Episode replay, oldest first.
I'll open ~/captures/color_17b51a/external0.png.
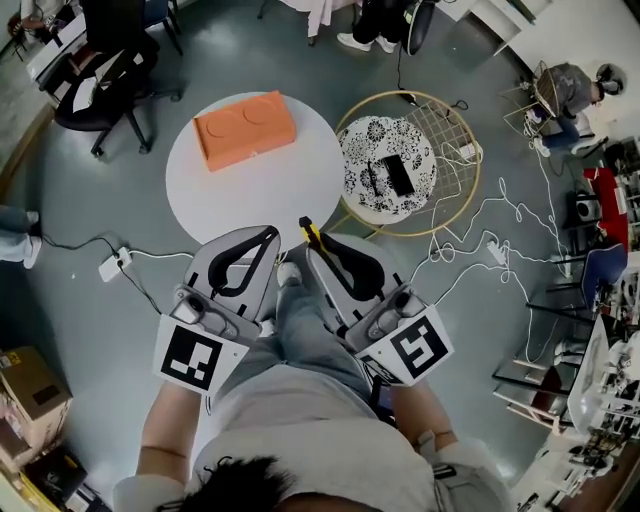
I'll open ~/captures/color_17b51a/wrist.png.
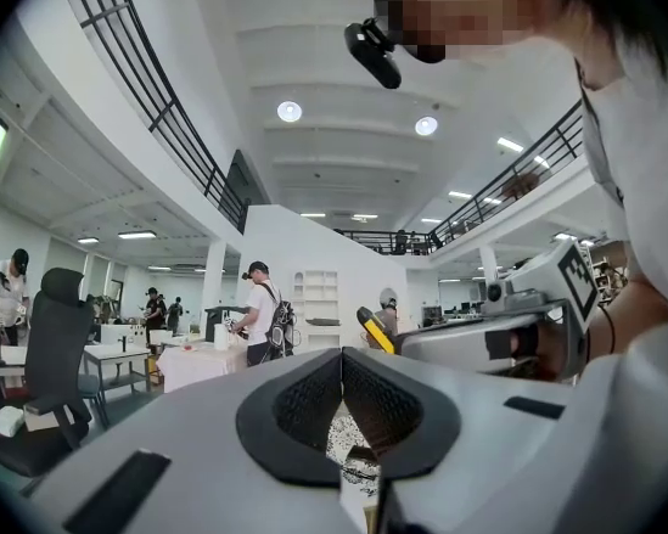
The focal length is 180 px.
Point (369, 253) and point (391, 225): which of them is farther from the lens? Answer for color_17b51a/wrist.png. point (391, 225)
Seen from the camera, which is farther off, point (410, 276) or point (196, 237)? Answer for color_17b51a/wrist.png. point (410, 276)
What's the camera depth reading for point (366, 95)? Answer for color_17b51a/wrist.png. ~3.23 metres
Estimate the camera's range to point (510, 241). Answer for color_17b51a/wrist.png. ~3.53 metres
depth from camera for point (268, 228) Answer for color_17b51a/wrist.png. ~4.02 metres
